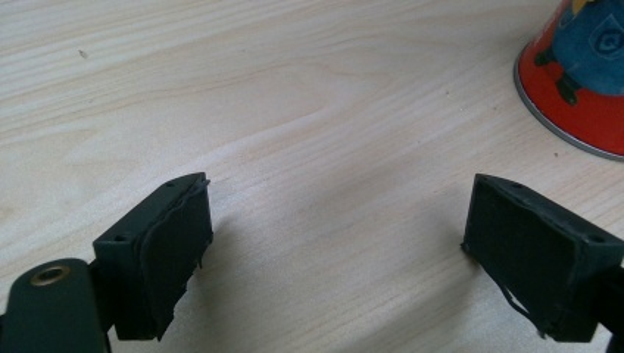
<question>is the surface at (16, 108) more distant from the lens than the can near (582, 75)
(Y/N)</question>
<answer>Y</answer>
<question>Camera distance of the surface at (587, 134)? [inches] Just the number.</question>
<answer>4.4</answer>
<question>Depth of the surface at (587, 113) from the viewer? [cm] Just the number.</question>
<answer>10.9</answer>
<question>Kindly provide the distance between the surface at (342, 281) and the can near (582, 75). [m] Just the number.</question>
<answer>0.104</answer>
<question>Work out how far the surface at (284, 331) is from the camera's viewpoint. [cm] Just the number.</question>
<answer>8.9</answer>
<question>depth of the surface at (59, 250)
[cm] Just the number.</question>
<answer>10.0</answer>
